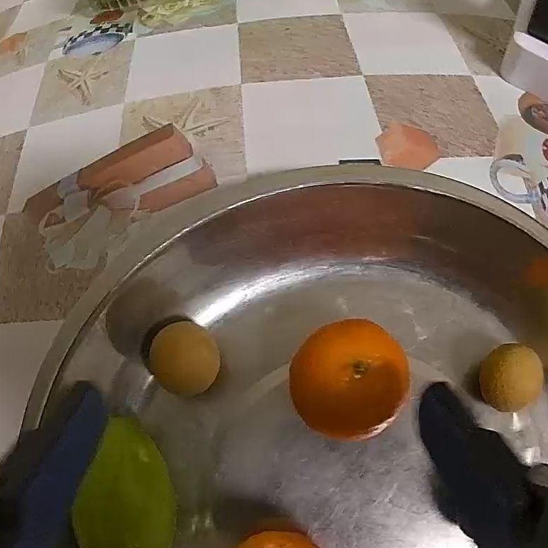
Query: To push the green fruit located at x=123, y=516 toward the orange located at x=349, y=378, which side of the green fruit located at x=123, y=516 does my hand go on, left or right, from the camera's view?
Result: Left.
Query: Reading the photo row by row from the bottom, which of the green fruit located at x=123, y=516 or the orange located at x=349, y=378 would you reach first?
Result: The green fruit.
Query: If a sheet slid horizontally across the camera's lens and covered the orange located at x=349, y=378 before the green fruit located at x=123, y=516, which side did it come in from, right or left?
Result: Right.
